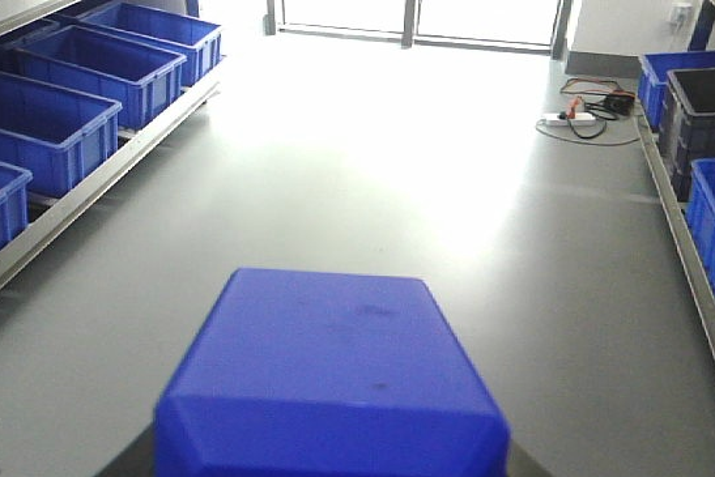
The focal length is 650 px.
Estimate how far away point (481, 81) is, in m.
3.290
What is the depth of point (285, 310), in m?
0.120
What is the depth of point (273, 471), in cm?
7.8
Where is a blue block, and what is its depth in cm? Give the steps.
Pixel: (333, 434)
Edges: (157, 448), (506, 448)
Span in pixels = 506 - 157 = 349 px
Physical span ≈ 4.6 cm
Depth = focal length * physical span / span in pixels = 650 * 4.6 / 349 = 8.6 cm
